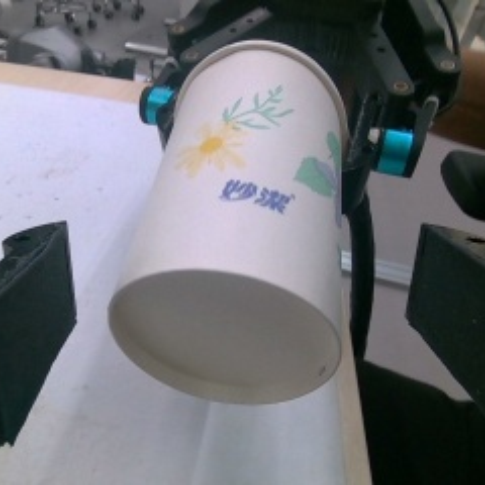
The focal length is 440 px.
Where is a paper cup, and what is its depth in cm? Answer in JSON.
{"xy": [227, 302], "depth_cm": 9.9}
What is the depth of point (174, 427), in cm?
19.7
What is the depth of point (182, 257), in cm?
9.7
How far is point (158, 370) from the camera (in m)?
0.122
